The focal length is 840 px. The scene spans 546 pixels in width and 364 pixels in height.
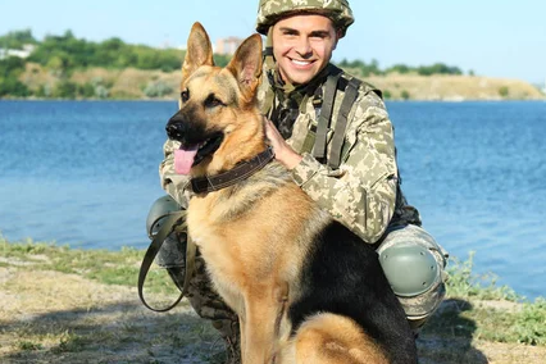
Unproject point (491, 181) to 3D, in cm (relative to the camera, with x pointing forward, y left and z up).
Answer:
(2479, -649, 2)

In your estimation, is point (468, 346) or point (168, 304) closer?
point (468, 346)

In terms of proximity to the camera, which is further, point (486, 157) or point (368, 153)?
point (486, 157)

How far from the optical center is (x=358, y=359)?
4.16 metres

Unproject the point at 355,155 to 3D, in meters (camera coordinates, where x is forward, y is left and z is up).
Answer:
(4.92, -0.48, 0.15)

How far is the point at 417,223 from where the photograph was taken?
5326 millimetres

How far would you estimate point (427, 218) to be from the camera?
17.0 metres

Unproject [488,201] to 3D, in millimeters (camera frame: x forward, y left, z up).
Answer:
(19738, -5112, -468)

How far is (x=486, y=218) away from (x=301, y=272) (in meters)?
13.3

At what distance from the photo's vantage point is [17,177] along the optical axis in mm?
24012

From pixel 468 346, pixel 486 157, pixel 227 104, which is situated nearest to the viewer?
pixel 227 104

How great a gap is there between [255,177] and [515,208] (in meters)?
15.0

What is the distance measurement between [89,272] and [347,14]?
4761 millimetres

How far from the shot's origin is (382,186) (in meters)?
4.73

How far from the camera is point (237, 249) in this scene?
4.32 m

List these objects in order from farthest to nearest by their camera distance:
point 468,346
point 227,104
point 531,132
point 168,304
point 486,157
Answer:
point 531,132 > point 486,157 > point 168,304 > point 468,346 > point 227,104

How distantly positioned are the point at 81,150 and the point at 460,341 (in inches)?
1167

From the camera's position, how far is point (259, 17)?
5.31 metres

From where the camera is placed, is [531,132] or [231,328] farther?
[531,132]

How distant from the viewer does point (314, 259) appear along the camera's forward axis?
4.37 meters

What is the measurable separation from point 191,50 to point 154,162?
84.4ft

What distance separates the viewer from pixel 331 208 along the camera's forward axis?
4493mm

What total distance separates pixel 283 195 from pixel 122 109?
77.7 metres
